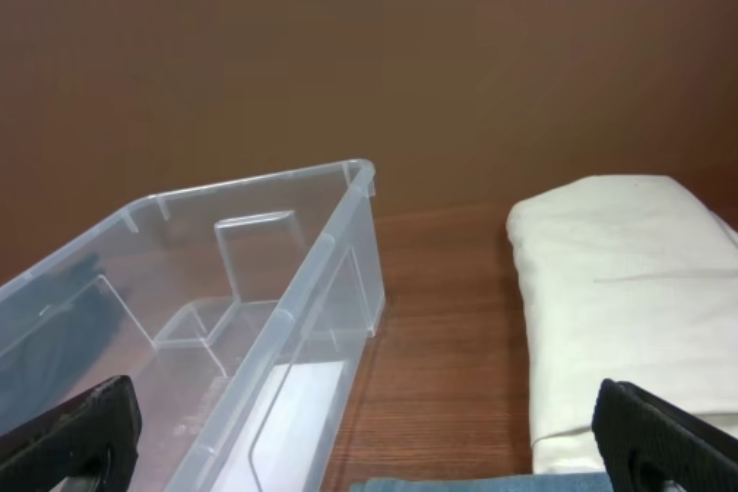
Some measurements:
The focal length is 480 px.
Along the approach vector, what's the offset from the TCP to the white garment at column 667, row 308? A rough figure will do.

7 in

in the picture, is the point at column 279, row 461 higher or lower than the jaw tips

lower

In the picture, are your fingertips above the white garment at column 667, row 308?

no

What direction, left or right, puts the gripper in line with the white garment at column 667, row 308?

right

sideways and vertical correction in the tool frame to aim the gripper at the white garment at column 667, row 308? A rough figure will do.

7 in to the right / 4 in down

